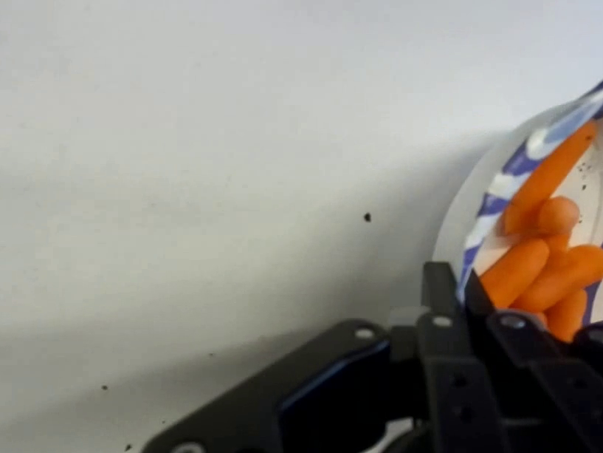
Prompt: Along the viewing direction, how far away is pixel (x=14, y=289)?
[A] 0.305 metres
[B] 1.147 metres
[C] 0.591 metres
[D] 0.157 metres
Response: D

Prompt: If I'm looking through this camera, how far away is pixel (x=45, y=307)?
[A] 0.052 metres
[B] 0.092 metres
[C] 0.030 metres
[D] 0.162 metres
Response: D

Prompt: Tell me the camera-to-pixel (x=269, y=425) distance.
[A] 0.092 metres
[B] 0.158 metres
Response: A

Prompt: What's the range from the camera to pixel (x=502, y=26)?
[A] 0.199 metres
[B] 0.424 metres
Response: A

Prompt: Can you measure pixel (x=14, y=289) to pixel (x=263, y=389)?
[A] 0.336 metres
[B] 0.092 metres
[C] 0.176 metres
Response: B

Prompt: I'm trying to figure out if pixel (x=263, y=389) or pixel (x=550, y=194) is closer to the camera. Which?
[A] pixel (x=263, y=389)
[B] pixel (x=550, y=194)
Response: A

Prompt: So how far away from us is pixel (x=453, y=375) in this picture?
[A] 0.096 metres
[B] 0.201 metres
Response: A

